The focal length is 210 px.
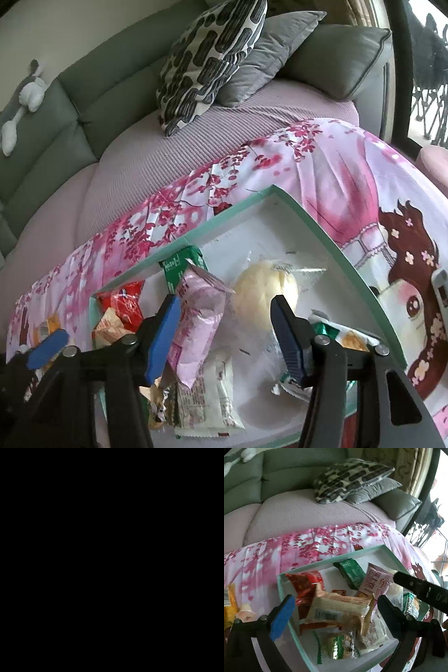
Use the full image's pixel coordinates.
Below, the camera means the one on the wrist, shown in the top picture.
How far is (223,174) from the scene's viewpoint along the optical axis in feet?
1.06

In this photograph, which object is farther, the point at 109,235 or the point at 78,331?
the point at 109,235

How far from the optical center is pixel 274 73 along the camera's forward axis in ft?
1.39

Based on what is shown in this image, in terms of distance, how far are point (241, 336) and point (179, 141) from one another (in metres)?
0.40

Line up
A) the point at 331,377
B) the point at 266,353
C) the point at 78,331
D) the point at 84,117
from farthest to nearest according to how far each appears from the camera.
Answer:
the point at 84,117 > the point at 78,331 > the point at 266,353 > the point at 331,377

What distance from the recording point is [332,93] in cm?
38.2

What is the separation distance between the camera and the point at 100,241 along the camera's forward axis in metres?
0.35

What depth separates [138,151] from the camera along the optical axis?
19.31 inches

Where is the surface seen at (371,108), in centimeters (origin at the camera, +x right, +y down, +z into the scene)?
(40.2, -33.2, 41.3)

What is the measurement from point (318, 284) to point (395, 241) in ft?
0.33

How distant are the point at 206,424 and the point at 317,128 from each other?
428 mm

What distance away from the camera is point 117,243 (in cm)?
32.4

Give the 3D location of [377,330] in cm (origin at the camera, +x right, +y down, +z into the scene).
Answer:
(12.7, 8.3, 12.3)

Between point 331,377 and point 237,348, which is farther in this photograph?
point 237,348

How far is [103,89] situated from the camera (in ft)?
2.23

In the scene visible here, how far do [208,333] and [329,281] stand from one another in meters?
0.12

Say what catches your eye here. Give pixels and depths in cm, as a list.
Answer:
- wrapped pale bun (264, 293): 14.8 cm

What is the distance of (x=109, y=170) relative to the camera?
53.2cm
